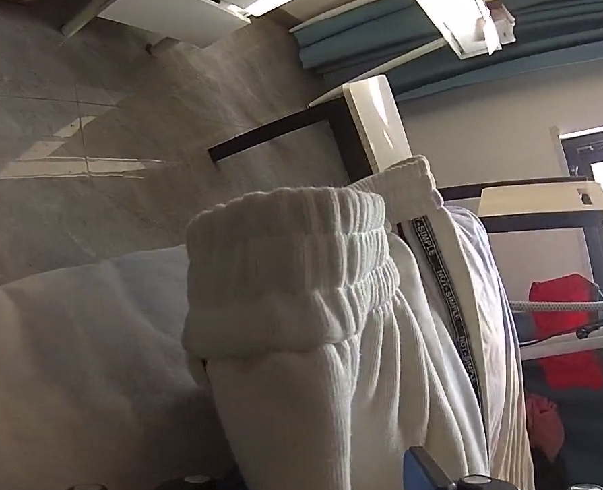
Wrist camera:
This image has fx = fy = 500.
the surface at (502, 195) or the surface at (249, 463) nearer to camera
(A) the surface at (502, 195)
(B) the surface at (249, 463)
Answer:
B
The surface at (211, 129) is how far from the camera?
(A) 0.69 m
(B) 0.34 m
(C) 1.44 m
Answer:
C
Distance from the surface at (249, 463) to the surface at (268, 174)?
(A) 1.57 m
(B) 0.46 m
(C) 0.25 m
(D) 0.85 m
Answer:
A
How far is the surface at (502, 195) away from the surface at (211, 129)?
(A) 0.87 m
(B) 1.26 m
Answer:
A
